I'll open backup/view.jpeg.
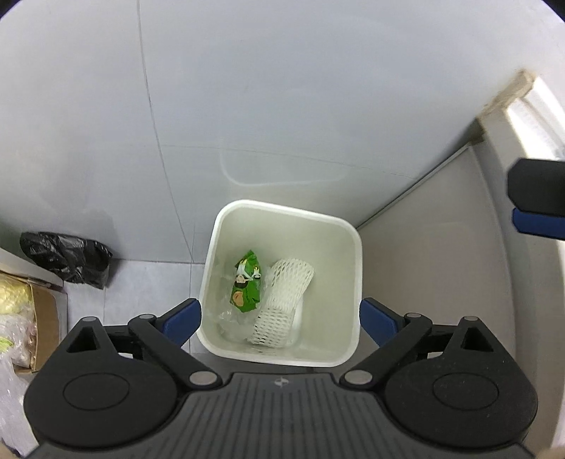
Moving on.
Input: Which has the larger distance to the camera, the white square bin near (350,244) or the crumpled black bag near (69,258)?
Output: the crumpled black bag
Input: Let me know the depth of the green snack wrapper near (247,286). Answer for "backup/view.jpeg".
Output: 16.0 inches
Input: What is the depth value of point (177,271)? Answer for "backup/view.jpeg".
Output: 25.8 inches
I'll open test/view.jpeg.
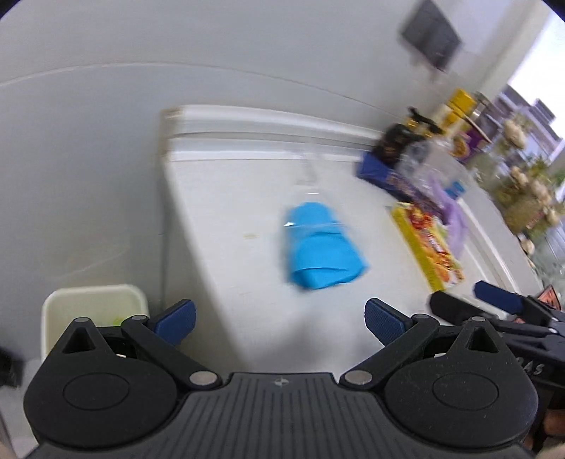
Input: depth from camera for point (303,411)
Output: 1.9 inches
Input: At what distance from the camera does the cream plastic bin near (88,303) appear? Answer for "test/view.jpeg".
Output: 14.5 inches
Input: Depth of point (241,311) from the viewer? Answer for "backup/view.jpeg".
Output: 15.8 inches
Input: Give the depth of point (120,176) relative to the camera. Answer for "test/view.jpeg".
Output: 10.3 inches
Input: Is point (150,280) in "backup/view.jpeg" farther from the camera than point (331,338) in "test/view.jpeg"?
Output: yes
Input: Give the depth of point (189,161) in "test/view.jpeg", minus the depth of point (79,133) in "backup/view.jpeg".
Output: 3.7 inches
